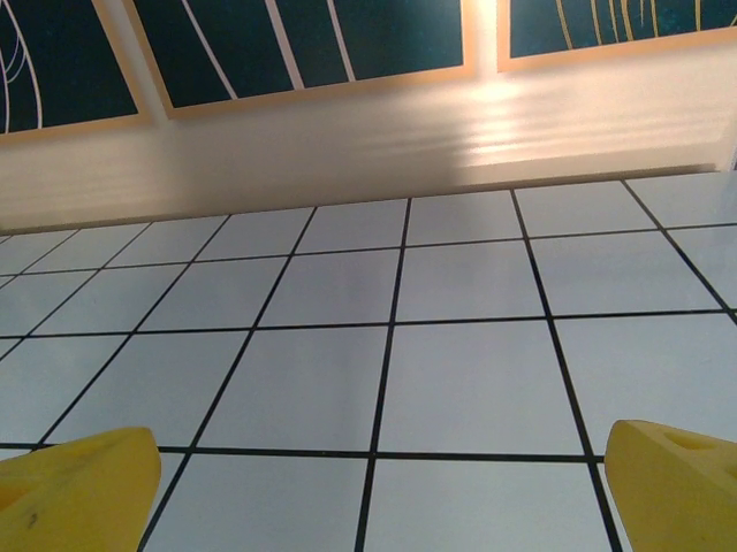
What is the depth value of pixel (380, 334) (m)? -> around 0.297 meters
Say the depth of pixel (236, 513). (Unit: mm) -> around 208 millimeters
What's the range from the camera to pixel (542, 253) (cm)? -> around 34.4 centimeters
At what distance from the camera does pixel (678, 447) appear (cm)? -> around 7.5 centimeters
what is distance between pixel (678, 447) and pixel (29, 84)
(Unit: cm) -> around 64.6 centimeters
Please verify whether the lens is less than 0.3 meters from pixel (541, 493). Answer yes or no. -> yes
